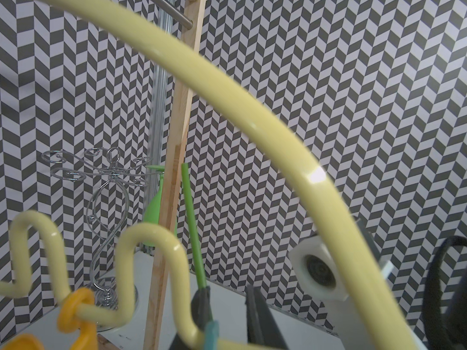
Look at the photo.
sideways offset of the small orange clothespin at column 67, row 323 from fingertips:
left 5.8 centimetres
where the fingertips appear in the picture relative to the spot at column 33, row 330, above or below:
above
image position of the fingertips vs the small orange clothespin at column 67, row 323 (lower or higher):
higher
